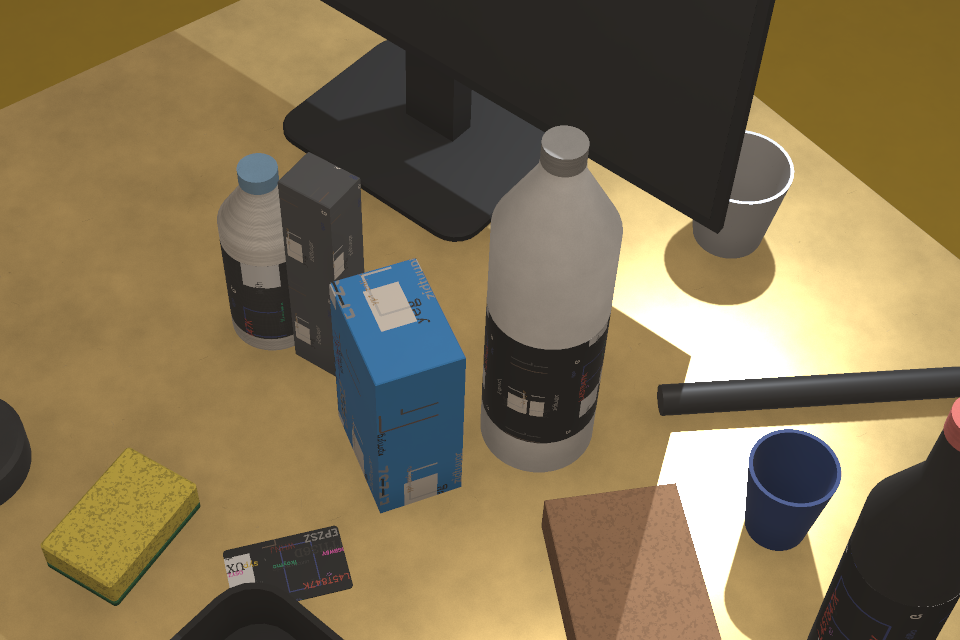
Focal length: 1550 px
<question>How far does the monitor @ 549,72 sit from the box @ 398,383? Answer in a sentence.</question>
<answer>The distance is about 32 cm.</answer>
<question>Which has the larger distance to the camera, the spot at 66,70 or the bottle @ 256,256? Answer in a sentence.</question>
<answer>The spot at 66,70 is the farther one.</answer>
<question>Of the two, the spot at 331,123 and the box @ 398,383, which is closest to the camera? Tell me briefly.</question>
<answer>Closer: the box @ 398,383</answer>
<question>Please compare the monitor @ 549,72 and the spot at 488,109 and say which is nearer to the camera. Tell me briefly.</question>
<answer>The monitor @ 549,72, it seems.</answer>
<question>Estimate the distance from the camera to the spot at 215,415. Tell me briefly.</question>
<answer>121 cm from the camera.</answer>
<question>Figure out the depth difference between the spot at 763,226 and the closer spot at 146,530
Tell me briefly.</question>
<answer>Around 18 cm, I think.</answer>
